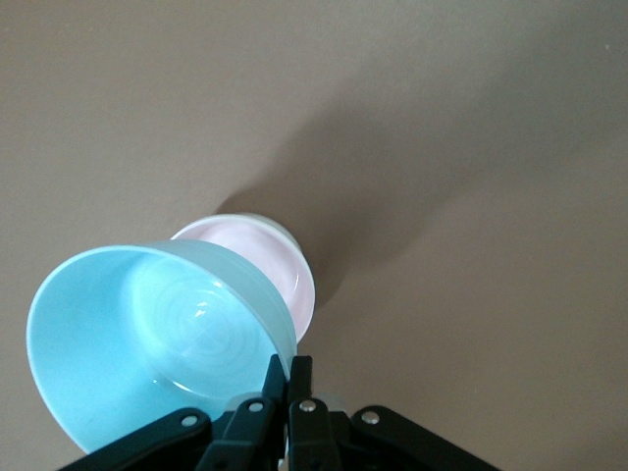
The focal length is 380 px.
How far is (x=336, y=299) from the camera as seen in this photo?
319 millimetres

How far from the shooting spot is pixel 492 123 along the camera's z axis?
27.3cm

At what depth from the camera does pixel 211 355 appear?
193 millimetres

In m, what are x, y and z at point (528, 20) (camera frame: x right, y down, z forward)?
(0.141, -0.145, 0.251)

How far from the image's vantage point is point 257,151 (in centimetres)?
28.8

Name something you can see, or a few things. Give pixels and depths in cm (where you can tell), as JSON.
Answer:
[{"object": "white bowl", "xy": [257, 222]}, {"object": "pink bowl", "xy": [285, 257], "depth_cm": 28.4}]

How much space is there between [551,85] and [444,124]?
0.250ft

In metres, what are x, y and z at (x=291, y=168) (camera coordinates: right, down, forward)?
(-0.019, -0.053, 0.291)

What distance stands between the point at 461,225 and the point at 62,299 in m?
0.264

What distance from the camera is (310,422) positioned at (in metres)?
0.108

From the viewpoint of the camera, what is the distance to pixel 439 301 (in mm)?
320

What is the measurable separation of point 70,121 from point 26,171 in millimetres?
59

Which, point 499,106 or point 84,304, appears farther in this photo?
point 499,106

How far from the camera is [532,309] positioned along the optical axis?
1.038 ft

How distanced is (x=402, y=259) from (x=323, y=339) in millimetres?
98

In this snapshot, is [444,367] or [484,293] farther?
[444,367]

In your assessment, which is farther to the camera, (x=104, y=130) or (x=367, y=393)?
(x=367, y=393)

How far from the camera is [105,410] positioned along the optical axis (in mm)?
176
